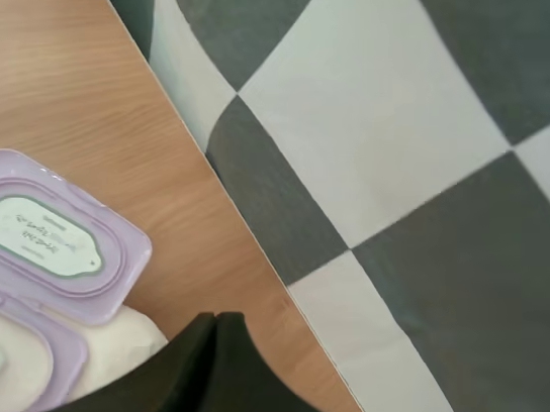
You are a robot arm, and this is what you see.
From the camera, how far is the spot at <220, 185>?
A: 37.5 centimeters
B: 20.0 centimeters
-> A
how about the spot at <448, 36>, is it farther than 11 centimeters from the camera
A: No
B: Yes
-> B
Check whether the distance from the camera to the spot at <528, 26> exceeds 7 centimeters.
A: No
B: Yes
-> B
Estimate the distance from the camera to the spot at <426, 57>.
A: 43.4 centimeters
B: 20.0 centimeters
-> B
